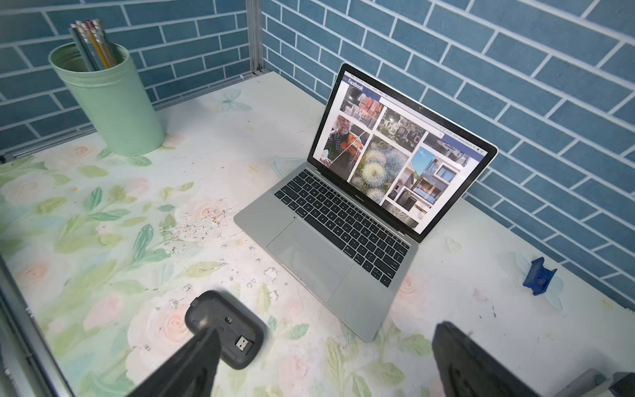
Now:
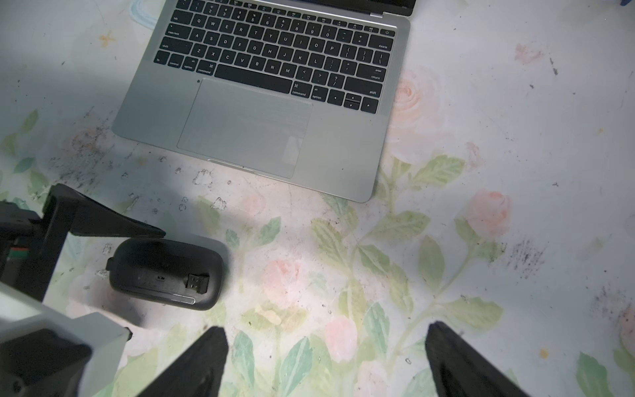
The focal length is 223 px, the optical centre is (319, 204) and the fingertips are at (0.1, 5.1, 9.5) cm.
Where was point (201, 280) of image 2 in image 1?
[247, 345]
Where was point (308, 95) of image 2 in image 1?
[352, 256]
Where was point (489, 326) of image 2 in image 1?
out of view
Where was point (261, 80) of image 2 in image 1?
[328, 235]
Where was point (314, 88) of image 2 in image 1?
[357, 254]
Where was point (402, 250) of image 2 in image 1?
[382, 392]
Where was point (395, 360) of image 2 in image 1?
out of view
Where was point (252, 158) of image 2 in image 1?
[307, 277]
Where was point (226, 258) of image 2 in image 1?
[264, 337]
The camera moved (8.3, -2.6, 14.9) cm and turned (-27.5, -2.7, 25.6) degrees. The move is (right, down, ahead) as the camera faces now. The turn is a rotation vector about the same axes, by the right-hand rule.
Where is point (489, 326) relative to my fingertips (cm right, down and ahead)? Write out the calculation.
In image 1: out of view, so can't triangulate
Estimated depth ≈ 21.3 cm
Right of the camera ≈ 16.3 cm
Down from the camera ≈ 10.8 cm
Offset = (right, down, depth) − fingertips = (16.3, 10.8, 21.3) − (0.1, 5.1, 9.5) = (16.2, 5.7, 11.8) cm
Between the fingers? no
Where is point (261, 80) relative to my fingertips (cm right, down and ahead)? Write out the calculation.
In image 1: (328, 235)
Lens distortion: small
Corrected for the turn = (328, 235) rotated by (27.5, 2.7, -25.6) degrees = (328, 118)
Parallax in x = 328 − 261 = 67 px
Pixels from centre = 328 − 319 = 9 px
Depth = (focal length × move right − pixels from centre × move ahead) ÷ parallax = (223 × 8.3 − 9 × 14.9) ÷ 67 = (1850.9 − 134.1) ÷ 67 = 1716.8 ÷ 67 = 25.6 cm
Right of the camera ≈ -6.8 cm
Down from the camera ≈ -13.2 cm
Offset = (right, down, depth) − fingertips = (-6.8, -13.2, 25.6) − (0.1, 5.1, 9.5) = (-6.9, -18.3, 16.1) cm
Between the fingers? no
